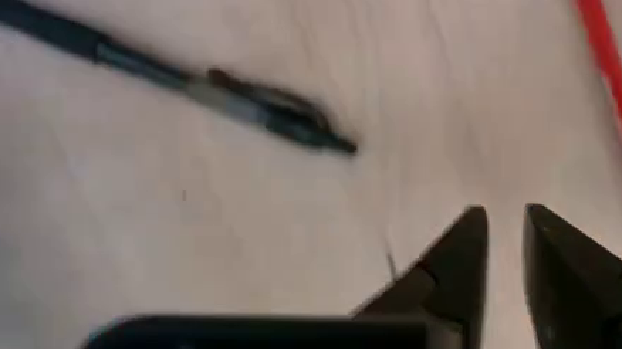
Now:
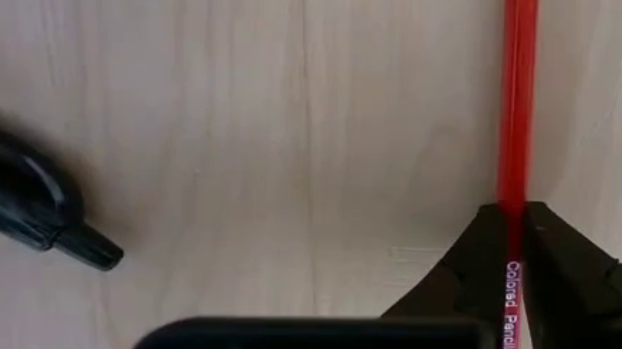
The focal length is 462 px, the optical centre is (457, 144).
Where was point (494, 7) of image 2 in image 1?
out of view
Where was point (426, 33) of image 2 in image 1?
out of view
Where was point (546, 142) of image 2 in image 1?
out of view
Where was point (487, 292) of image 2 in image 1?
on the gripper
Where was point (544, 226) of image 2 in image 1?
on the gripper
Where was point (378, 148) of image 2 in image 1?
[496, 27]
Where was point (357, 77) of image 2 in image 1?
out of view
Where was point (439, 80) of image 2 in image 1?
out of view
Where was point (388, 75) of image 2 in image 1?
out of view
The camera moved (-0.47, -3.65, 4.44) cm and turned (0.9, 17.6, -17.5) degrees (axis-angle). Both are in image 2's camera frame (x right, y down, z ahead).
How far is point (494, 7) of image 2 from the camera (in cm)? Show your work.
In image 1: out of view, so can't triangulate
Estimated depth ≈ 9.7 cm
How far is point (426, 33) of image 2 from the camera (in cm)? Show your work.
In image 1: out of view, so can't triangulate
Estimated depth ≈ 9.6 cm
